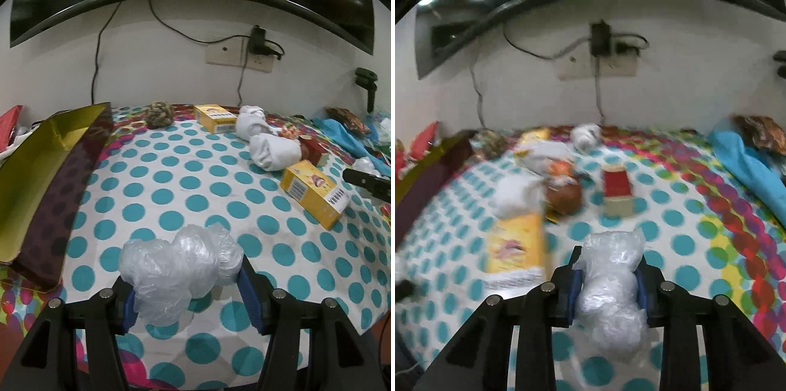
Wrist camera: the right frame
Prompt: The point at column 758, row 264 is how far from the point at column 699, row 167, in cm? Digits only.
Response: 17

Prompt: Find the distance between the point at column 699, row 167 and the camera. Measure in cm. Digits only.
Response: 25

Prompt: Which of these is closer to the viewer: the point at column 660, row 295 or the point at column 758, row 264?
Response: point at column 660, row 295

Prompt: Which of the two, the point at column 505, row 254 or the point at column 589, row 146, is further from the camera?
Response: point at column 589, row 146

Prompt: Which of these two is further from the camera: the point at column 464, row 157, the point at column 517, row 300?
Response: point at column 464, row 157

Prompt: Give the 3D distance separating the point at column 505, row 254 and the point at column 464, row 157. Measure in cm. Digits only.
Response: 35

